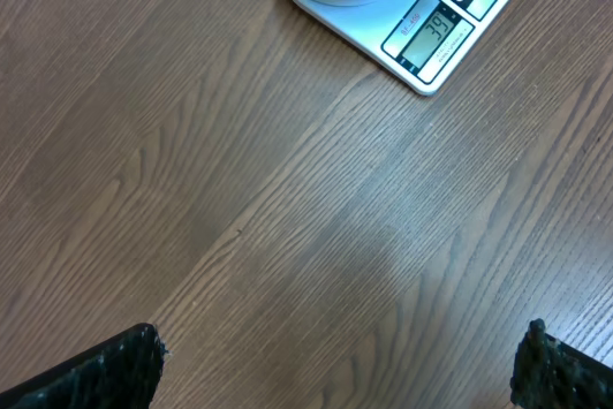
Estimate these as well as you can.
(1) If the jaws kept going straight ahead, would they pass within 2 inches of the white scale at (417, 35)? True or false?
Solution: False
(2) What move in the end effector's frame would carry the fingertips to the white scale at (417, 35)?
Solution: Right by 2.6 inches / up by 2.6 inches / forward by 11.5 inches
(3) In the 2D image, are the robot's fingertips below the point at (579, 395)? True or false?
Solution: False
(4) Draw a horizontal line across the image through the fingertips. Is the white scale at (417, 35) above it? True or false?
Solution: True
